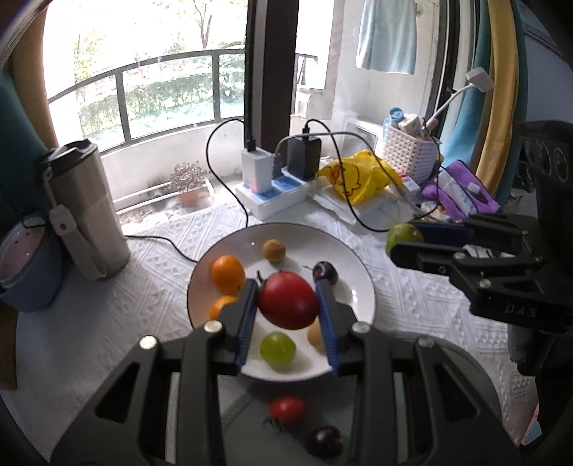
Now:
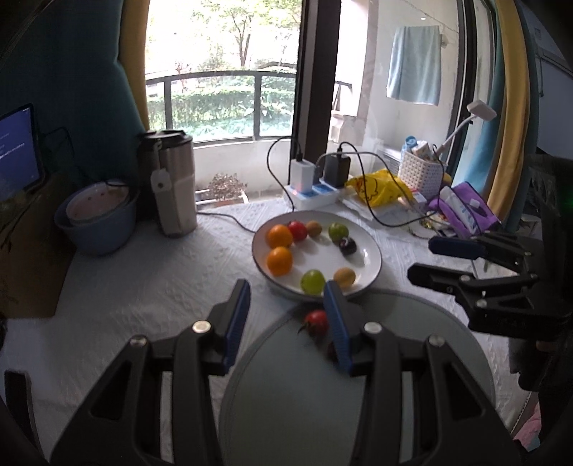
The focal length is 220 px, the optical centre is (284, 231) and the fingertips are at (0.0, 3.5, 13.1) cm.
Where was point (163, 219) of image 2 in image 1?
[80, 264]
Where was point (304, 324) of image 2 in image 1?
[270, 418]
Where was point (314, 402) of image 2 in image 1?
out of view
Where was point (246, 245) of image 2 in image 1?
[186, 283]
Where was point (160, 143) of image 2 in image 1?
[50, 171]
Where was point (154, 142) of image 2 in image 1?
[44, 171]
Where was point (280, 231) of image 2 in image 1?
[226, 265]
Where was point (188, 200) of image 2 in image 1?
[110, 228]
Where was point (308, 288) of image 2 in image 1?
[271, 359]
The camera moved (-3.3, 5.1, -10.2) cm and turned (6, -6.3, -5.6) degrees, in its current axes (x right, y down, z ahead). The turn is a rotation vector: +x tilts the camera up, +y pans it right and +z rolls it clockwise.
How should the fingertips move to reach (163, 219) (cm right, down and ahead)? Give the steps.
Match in image 1: (80, 264)
Lens distortion: too large to triangulate
Depth ≈ 28.1 cm
Right of the camera ≈ -17.4 cm
Down from the camera ≈ -1.7 cm
From the fingertips = (right, down, depth) - fingertips = (-17.4, -1.7, 28.1) - (0.0, 3.5, 13.1) = (-17.4, -5.2, 15.0) cm
Is that point where the fingertips would close? no
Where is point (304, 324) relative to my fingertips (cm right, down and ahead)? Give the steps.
Match in image 1: (270, 418)
Lens distortion: too large to triangulate
Depth ≈ 20.4 cm
Right of the camera ≈ 2.0 cm
Down from the camera ≈ 9.3 cm
From the fingertips = (right, down, depth) - fingertips = (2.0, 9.3, 20.4) - (0.0, 3.5, 13.1) = (2.0, 5.8, 7.3) cm
Is that point where the fingertips would close? no
